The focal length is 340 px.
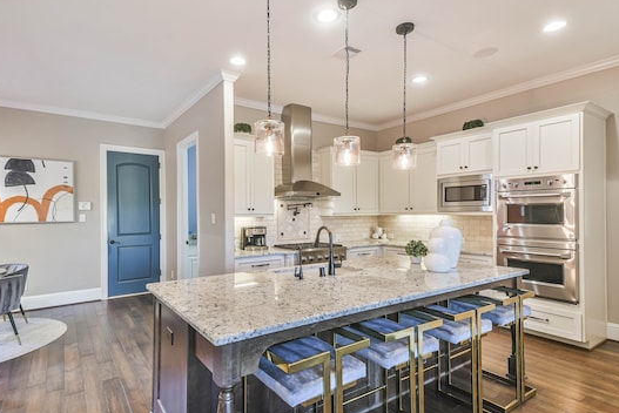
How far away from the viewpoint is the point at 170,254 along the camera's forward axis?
5323 millimetres

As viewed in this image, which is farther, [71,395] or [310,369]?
[71,395]

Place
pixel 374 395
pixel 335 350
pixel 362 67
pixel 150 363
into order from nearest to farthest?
1. pixel 335 350
2. pixel 374 395
3. pixel 150 363
4. pixel 362 67

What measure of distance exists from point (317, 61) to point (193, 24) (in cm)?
124

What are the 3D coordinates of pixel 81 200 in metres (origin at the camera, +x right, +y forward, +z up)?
(-3.30, 4.75, 0.09)

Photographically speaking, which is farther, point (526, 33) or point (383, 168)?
point (383, 168)

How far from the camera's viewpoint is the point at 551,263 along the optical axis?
3.58 metres

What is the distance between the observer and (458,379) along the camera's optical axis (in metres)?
2.76

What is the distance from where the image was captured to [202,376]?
156cm

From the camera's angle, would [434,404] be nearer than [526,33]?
Yes

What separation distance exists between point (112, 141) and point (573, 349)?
6194mm

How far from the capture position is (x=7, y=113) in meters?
4.24

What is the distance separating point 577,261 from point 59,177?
20.2 ft

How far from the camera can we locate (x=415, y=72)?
149 inches

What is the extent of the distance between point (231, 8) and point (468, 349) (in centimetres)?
323

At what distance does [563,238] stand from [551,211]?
0.28m

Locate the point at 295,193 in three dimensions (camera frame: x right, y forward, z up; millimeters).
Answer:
(-188, 4279, 162)

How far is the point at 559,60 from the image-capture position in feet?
12.0

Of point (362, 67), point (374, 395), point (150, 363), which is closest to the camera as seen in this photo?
point (374, 395)

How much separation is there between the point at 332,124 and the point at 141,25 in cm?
330

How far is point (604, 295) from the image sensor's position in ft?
12.2

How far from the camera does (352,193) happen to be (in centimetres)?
526

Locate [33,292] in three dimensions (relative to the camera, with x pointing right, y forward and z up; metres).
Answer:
(-3.73, 4.34, -1.17)
